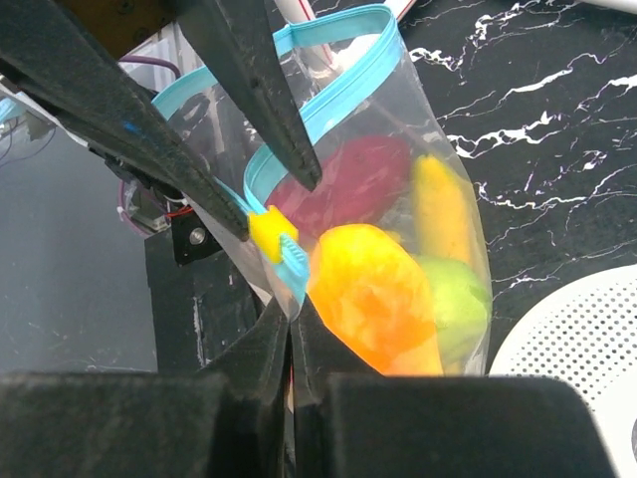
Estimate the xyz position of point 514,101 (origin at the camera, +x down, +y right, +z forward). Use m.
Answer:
(-0.124, 0.176, 0.398)

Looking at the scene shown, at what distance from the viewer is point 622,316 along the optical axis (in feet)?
0.828

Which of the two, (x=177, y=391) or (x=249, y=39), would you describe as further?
(x=249, y=39)

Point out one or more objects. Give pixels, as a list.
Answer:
- banana (441,209)
- teal zipper (340,95)
- green pear (459,300)

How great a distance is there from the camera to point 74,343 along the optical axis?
1.604 feet

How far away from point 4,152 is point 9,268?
0.804 ft

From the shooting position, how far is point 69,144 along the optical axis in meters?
0.641

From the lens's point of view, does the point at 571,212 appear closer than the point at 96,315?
Yes

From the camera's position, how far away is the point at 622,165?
34.4 centimetres

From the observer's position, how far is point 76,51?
0.092 meters

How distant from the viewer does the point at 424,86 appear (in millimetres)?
440

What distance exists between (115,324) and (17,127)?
482mm

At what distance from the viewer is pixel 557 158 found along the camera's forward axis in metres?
0.364

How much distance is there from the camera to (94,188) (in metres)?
0.578

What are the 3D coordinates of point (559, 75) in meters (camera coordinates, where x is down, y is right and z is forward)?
(-0.144, 0.212, 0.391)

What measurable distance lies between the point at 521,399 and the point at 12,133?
900 millimetres

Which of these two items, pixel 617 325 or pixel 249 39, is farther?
pixel 617 325

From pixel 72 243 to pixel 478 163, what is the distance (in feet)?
1.645
